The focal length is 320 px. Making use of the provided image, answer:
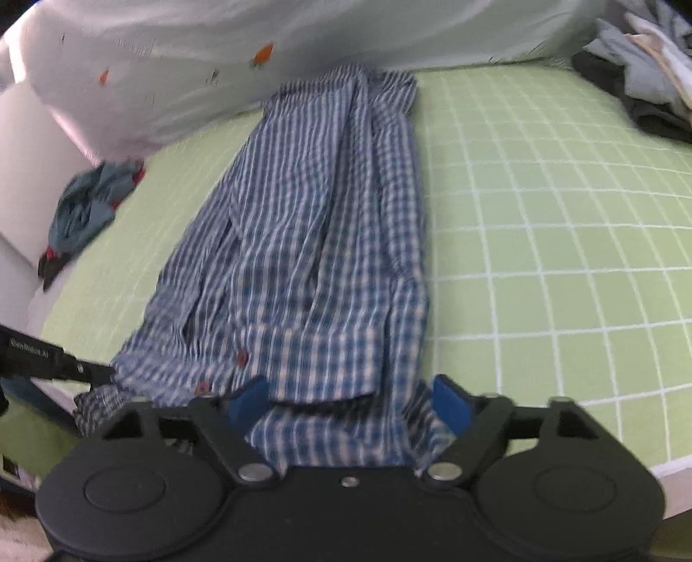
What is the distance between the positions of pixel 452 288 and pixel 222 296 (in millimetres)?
173

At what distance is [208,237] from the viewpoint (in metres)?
0.274

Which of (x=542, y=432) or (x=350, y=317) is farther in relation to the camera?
(x=350, y=317)

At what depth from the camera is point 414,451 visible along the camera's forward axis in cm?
15.6

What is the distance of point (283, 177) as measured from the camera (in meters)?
0.273

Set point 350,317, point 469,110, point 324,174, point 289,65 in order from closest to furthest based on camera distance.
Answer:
1. point 350,317
2. point 324,174
3. point 469,110
4. point 289,65

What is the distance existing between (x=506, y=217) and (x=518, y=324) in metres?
0.106

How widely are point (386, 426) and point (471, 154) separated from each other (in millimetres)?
302

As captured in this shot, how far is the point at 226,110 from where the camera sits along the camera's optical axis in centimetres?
59.4

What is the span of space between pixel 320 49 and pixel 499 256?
0.535 metres

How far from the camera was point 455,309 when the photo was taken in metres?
0.222

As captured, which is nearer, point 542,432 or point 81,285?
point 542,432

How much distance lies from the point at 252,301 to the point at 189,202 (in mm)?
346

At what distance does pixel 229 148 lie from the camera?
521 millimetres

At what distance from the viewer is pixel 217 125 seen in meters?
0.629

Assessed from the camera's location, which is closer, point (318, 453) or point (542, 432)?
point (542, 432)

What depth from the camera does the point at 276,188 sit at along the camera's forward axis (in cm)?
26.9

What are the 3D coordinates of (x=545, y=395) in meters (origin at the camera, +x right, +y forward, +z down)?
(0.119, 0.169, 0.058)

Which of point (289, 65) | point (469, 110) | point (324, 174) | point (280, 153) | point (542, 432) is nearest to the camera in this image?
point (542, 432)

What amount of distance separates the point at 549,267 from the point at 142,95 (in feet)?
2.821

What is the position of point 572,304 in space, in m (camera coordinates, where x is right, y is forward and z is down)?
(0.160, 0.197, 0.002)

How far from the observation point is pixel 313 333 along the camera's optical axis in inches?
7.59

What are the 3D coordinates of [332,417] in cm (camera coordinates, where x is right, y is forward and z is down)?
(-1.1, 17.1, 6.4)
